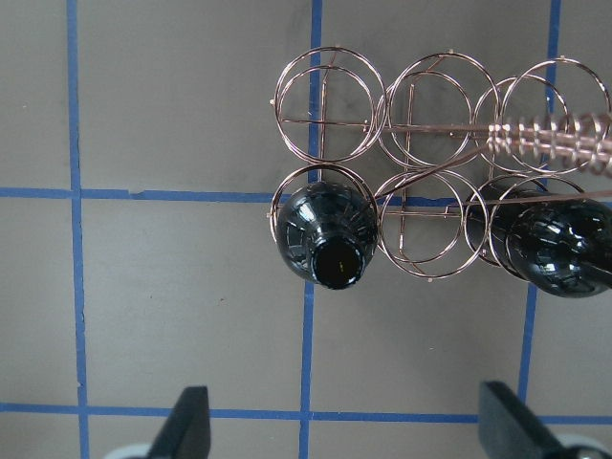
the bottle at (323, 205) from gripper fingertips:
153 mm
